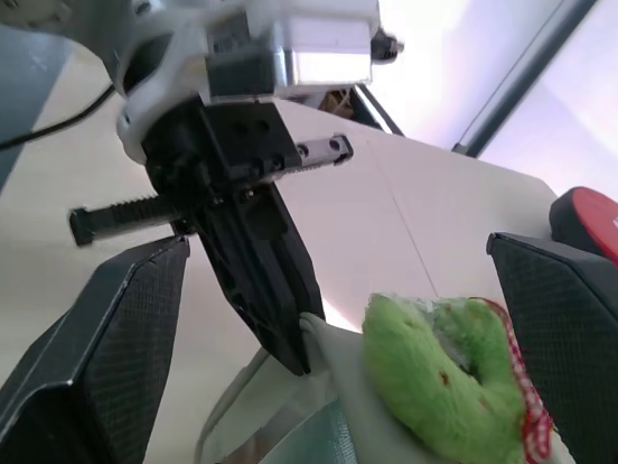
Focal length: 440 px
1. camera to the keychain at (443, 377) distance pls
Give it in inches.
Looks like 5.0 in.
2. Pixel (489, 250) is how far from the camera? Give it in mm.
107 mm, roughly.
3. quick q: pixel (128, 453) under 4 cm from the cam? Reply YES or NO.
NO.
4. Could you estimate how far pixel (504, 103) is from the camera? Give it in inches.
Close to 41.9 in.
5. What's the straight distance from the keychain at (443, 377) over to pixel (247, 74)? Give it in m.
About 0.100 m, straight-line.
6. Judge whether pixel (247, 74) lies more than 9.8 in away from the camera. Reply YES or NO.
NO.
